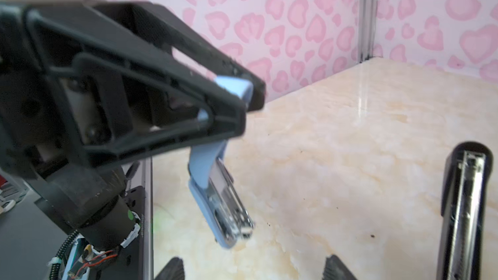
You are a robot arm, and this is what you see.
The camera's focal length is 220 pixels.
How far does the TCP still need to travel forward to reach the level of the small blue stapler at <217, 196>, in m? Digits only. 0.045
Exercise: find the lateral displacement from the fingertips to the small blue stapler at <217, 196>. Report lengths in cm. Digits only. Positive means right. -1.9
